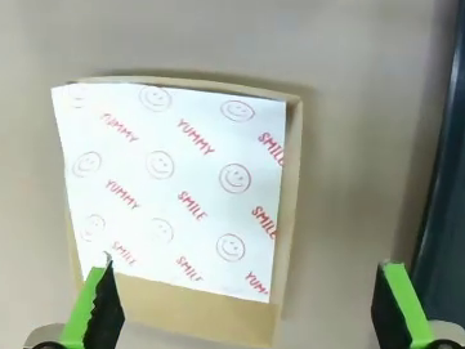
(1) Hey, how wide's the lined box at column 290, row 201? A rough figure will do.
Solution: 13 cm
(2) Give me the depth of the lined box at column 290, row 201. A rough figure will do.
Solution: 26 cm
